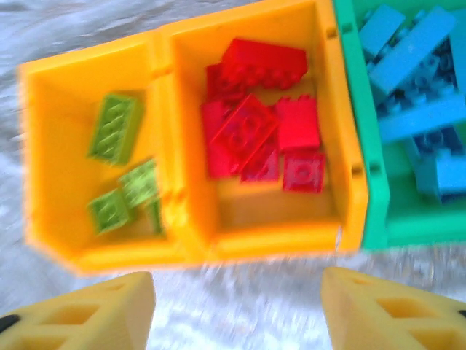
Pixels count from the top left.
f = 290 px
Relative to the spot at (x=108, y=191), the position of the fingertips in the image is lower.
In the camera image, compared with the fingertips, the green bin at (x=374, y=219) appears higher.
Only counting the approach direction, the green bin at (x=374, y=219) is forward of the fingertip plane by 3 inches.
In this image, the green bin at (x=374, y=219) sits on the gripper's right.
